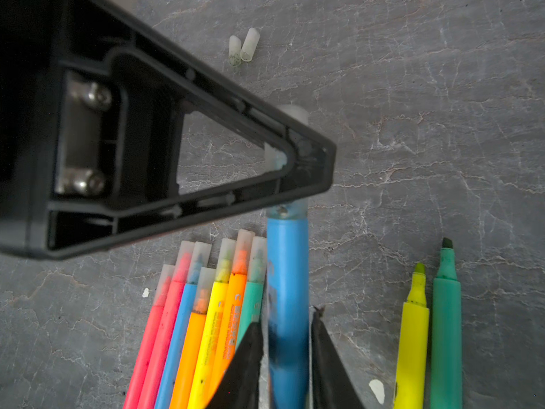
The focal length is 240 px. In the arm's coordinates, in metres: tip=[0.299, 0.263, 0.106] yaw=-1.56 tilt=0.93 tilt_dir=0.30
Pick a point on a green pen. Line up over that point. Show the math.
Green pen: at (446, 333)
Where the gripper would land: (280, 336)
Offset right in the picture ≈ 0.072 m
Offset up in the picture ≈ -0.004 m
Picture right, in the arm's axes = (cos(yaw), sin(yaw)) = (cos(-1.56), sin(-1.56)) = (0.011, -1.000)
Picture up, in the arm's axes = (-sin(yaw), cos(yaw)) = (1.000, 0.011)
Move = offset right × picture right + offset up × picture up = 0.072 × (0.011, -1.000) + (-0.004) × (1.000, 0.011) = (-0.003, -0.072) m
New position = tip + move = (0.299, 0.263) + (-0.003, -0.072) = (0.296, 0.191) m
Distance to move = √((-0.003)² + (-0.072)²) = 0.072 m
Lined up already (within 0.02 m)? 0.072 ≥ 0.02, so no
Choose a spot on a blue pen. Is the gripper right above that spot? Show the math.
Blue pen: at (202, 247)
Where the gripper would land: (280, 336)
Offset right in the picture ≈ -0.110 m
Offset up in the picture ≈ 0.060 m
Picture right, in the arm's axes = (cos(yaw), sin(yaw)) = (cos(-1.56), sin(-1.56)) = (0.011, -1.000)
Picture up, in the arm's axes = (-sin(yaw), cos(yaw)) = (1.000, 0.011)
Move = offset right × picture right + offset up × picture up = -0.110 × (0.011, -1.000) + 0.060 × (1.000, 0.011) = (0.059, 0.111) m
New position = tip + move = (0.299, 0.263) + (0.059, 0.111) = (0.358, 0.374) m
Distance to move = √(0.059² + 0.111²) = 0.126 m
Lined up (within 0.02 m)? 0.126 ≥ 0.02, so no
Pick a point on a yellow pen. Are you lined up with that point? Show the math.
Yellow pen: at (411, 367)
Where the gripper would land: (280, 336)
Offset right in the picture ≈ 0.050 m
Offset up in the picture ≈ -0.022 m
Picture right, in the arm's axes = (cos(yaw), sin(yaw)) = (cos(-1.56), sin(-1.56)) = (0.011, -1.000)
Picture up, in the arm's axes = (-sin(yaw), cos(yaw)) = (1.000, 0.011)
Move = offset right × picture right + offset up × picture up = 0.050 × (0.011, -1.000) + (-0.022) × (1.000, 0.011) = (-0.021, -0.050) m
New position = tip + move = (0.299, 0.263) + (-0.021, -0.050) = (0.278, 0.213) m
Distance to move = √((-0.021)² + (-0.050)²) = 0.054 m
Lined up (within 0.02 m)? 0.054 ≥ 0.02, so no
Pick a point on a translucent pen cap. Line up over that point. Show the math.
Translucent pen cap: at (206, 278)
Where the gripper would land: (280, 336)
Offset right in the picture ≈ -0.101 m
Offset up in the picture ≈ 0.034 m
Picture right, in the arm's axes = (cos(yaw), sin(yaw)) = (cos(-1.56), sin(-1.56)) = (0.011, -1.000)
Picture up, in the arm's axes = (-sin(yaw), cos(yaw)) = (1.000, 0.011)
Move = offset right × picture right + offset up × picture up = -0.101 × (0.011, -1.000) + 0.034 × (1.000, 0.011) = (0.033, 0.101) m
New position = tip + move = (0.299, 0.263) + (0.033, 0.101) = (0.332, 0.364) m
Distance to move = √(0.033² + 0.101²) = 0.106 m
Lined up already (within 0.02 m)? 0.106 ≥ 0.02, so no
